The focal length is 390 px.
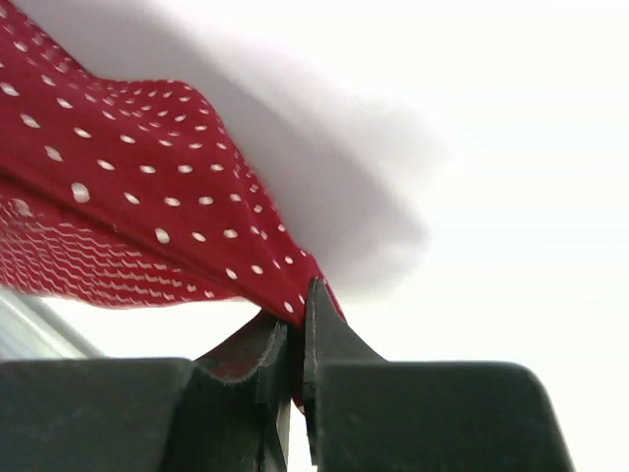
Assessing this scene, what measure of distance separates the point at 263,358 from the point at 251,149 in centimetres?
17.7

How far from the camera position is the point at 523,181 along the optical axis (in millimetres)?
186

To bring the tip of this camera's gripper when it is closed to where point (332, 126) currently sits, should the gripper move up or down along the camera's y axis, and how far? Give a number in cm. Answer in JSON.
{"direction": "up", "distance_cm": 8.0}

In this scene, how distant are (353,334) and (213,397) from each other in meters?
0.06

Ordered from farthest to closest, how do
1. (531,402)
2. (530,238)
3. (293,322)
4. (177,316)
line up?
(177,316) > (530,238) > (293,322) > (531,402)

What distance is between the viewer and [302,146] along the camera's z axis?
8.71 inches

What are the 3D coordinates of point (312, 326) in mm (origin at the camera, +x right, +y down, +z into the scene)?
(-1, 22, 97)

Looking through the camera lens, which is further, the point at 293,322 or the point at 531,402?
the point at 293,322

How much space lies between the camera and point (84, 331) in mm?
366

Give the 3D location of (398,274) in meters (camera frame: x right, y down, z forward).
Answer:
(0.048, 0.021, 0.229)

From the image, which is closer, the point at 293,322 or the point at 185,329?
the point at 293,322

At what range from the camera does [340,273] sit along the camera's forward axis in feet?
0.79

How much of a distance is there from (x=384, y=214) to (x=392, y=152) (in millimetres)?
35

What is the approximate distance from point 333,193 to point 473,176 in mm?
75

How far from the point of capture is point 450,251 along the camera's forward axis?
0.694 ft

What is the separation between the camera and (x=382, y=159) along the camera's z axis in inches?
8.11

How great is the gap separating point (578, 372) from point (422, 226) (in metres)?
0.12

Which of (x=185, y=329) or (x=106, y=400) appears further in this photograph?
(x=185, y=329)

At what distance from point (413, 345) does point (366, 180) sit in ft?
0.35

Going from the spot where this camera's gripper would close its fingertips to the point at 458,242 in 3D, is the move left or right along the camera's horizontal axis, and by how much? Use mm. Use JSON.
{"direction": "right", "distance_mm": 81}

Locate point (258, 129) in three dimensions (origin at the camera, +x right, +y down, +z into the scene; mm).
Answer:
(-34, -64, 227)

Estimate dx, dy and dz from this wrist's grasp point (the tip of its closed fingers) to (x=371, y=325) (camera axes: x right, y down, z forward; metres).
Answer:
(0.040, 0.036, 0.100)

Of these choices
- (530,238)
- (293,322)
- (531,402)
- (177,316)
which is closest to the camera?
(531,402)

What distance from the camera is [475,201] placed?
197 millimetres

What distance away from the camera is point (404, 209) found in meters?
0.21

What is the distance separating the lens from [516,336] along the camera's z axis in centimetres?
21.7

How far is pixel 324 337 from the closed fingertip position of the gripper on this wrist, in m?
0.06
